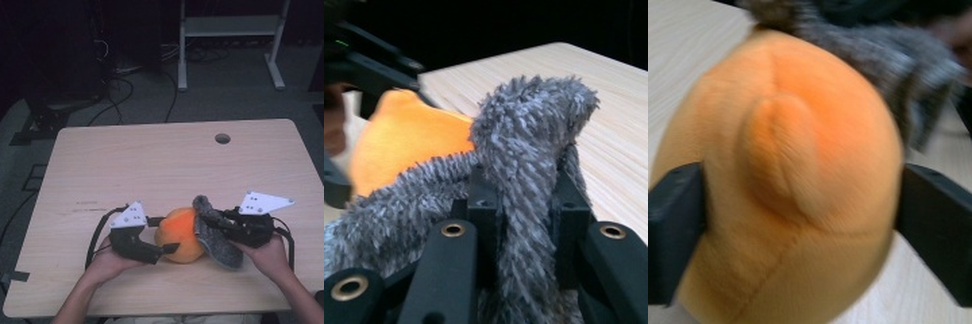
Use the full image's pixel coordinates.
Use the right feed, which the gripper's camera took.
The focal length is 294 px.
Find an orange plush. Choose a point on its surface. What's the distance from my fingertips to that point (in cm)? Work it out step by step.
Where the fingertips would meet: pixel (799, 181), depth ≈ 11.4 cm
Orange plush: pixel (786, 176), depth ≈ 7.5 cm
Forward = object depth - fingertip depth = 7.5 - 11.4 = -3.9 cm
Right of the fingertips ≈ -0.7 cm
Down from the fingertips ≈ -0.4 cm
Total distance = sqrt(forward^2 + right^2 + down^2) = sqrt((-3.9)^2 + (-0.7)^2 + (-0.4)^2) = 4.0 cm
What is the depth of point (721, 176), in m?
0.09
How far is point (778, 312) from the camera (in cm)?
8.3
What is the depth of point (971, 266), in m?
0.07
